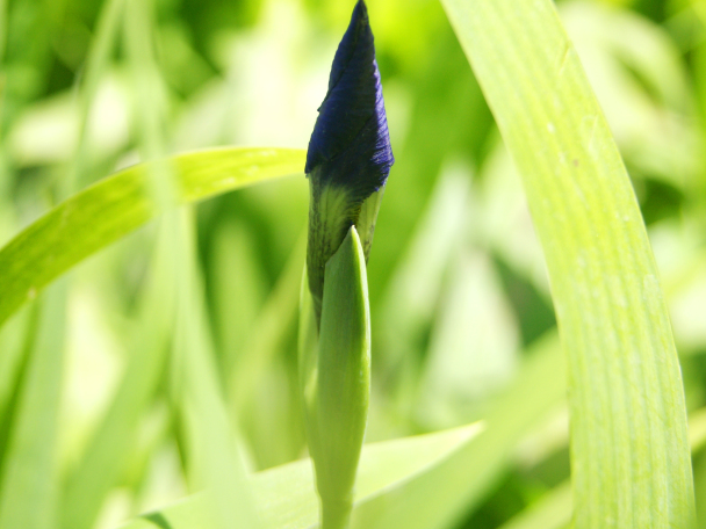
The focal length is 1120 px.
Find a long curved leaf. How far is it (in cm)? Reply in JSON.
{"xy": [562, 209], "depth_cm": 21.0}
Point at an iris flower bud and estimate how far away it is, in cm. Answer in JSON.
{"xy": [347, 152], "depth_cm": 20.2}
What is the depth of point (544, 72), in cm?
21.4
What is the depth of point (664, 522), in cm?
20.8
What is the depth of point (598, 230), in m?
0.209
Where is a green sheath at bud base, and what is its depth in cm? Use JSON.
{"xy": [340, 374], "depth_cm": 21.0}
